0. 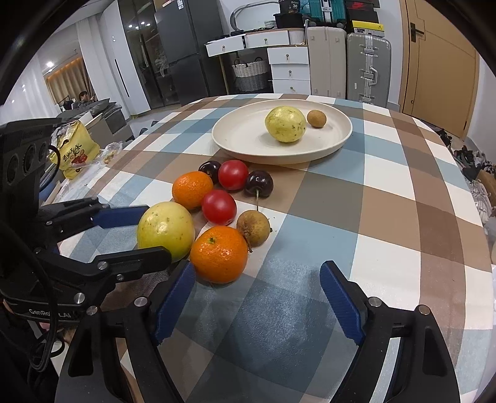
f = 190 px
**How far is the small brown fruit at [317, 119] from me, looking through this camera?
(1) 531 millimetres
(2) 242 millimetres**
2

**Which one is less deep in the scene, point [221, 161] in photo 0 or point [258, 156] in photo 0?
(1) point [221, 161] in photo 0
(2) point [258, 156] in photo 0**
2

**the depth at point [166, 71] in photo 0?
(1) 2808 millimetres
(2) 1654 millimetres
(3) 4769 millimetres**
2

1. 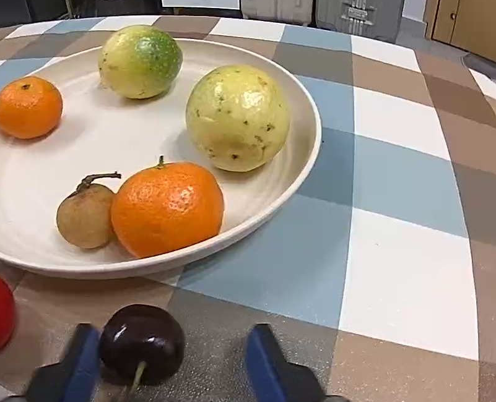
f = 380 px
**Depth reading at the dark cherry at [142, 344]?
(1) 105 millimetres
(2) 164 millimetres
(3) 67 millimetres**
1

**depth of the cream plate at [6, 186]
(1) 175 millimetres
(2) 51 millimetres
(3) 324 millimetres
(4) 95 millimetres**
1

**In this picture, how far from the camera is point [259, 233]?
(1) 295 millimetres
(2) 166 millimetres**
2

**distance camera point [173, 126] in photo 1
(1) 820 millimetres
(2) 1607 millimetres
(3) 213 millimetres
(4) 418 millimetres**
3

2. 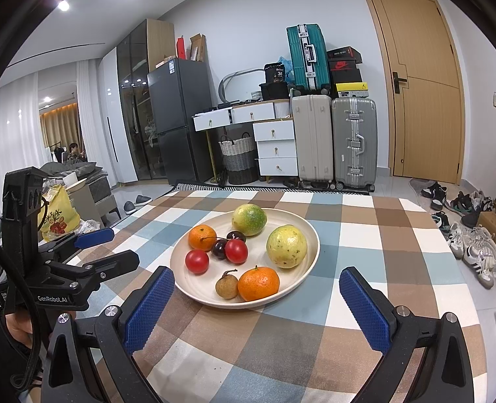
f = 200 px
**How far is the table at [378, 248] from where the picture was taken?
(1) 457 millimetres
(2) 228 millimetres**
2

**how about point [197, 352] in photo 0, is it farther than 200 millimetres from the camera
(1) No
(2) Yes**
1

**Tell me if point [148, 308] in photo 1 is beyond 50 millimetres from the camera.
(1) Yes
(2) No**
1

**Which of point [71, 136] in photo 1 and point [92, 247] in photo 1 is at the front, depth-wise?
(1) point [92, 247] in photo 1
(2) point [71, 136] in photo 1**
1

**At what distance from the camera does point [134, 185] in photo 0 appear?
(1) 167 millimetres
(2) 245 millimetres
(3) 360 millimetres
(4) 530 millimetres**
2

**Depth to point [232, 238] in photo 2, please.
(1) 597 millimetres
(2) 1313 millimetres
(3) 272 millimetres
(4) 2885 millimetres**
3

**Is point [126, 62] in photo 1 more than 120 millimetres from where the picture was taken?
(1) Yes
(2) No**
1

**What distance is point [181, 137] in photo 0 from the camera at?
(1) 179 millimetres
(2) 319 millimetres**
2

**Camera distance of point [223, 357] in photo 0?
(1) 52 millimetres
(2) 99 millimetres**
2

